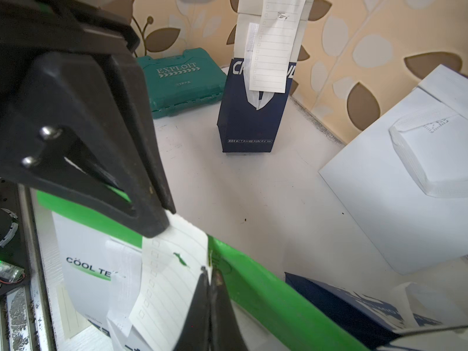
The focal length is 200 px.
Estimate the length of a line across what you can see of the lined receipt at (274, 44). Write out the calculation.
Actual span ≈ 6.8 cm
Edges: (255, 40), (292, 48)
Span in pixels = √((292 - 255)² + (48 - 40)²) = 38 px
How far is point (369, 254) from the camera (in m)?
0.383
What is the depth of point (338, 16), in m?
0.438
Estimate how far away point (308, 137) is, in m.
0.537
